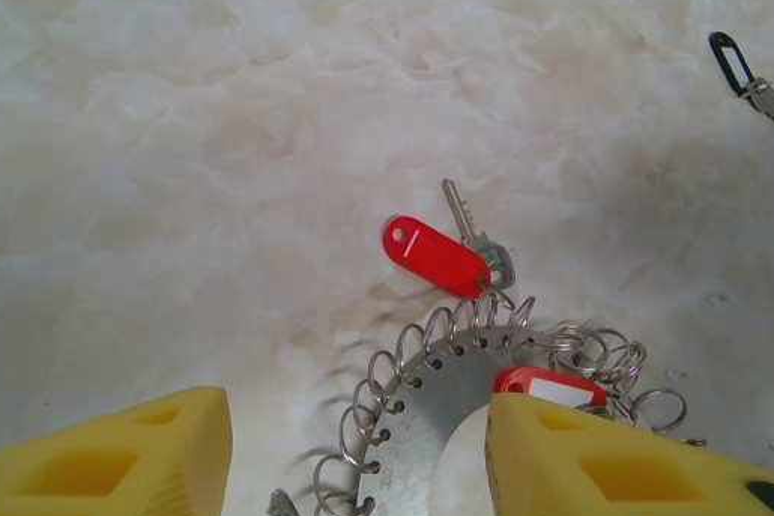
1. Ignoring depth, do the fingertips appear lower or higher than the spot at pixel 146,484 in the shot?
In the shot, the fingertips appear higher than the spot at pixel 146,484.
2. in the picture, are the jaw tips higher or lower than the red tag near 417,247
In the picture, the jaw tips appear lower than the red tag near 417,247.
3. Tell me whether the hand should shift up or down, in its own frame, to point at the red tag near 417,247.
It's down in the gripper's frame.
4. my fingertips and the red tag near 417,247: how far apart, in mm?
Looks like 150 mm.
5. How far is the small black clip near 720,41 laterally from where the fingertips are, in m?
Estimate: 0.23 m right.
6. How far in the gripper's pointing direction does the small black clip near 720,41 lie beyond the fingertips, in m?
Approximately 0.31 m.
